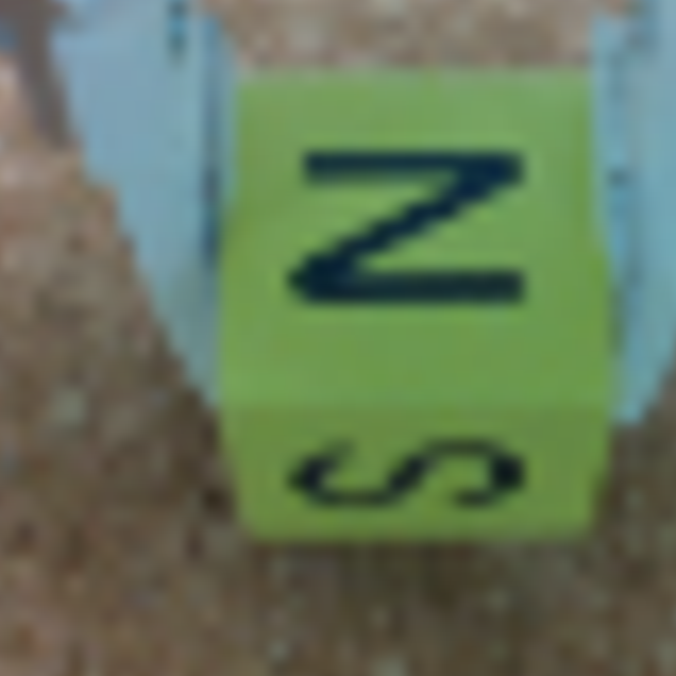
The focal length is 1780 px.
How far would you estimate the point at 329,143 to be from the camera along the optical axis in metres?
0.174

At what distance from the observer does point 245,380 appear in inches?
6.44

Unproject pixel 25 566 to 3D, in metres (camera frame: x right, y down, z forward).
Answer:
(-0.032, 0.024, 0.189)

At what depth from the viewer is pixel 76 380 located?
199 mm

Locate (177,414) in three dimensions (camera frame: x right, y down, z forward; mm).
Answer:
(-17, 8, 196)

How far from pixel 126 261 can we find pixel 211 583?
4.0 cm

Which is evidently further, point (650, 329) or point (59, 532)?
point (59, 532)

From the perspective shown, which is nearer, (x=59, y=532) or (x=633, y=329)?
(x=633, y=329)

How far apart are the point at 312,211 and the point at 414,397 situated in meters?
0.021

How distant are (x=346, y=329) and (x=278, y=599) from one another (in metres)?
0.036

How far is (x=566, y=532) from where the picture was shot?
0.604 ft

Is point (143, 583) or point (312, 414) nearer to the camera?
point (312, 414)

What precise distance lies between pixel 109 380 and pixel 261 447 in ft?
0.110

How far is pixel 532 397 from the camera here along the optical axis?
16.2 centimetres

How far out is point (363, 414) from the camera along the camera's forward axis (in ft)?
0.539

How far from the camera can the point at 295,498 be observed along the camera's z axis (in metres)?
0.181

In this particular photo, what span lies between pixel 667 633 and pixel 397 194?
2.15 inches

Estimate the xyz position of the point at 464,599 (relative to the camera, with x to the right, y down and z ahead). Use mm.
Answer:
(13, 27, 186)

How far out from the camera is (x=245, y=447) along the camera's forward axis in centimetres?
17.1

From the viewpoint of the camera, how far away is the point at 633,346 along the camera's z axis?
6.75 inches
